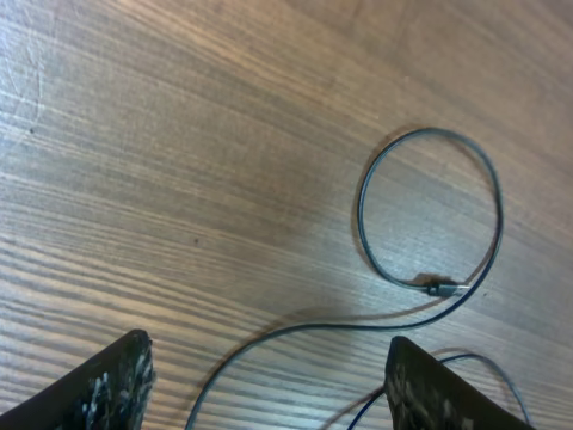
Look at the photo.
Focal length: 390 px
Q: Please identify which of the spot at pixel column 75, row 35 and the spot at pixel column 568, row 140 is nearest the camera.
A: spot at pixel column 75, row 35
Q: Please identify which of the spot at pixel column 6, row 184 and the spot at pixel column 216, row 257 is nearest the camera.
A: spot at pixel column 6, row 184
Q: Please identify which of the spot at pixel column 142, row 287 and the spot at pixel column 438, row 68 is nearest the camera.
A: spot at pixel column 142, row 287
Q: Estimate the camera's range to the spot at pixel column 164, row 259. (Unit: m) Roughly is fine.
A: 0.21
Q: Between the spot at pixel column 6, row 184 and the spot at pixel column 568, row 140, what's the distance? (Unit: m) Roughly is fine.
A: 0.39
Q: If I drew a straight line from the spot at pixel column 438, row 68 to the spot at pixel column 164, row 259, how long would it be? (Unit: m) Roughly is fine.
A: 0.22
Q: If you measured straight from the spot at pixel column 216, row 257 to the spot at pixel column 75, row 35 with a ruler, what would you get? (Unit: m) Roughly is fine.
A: 0.13
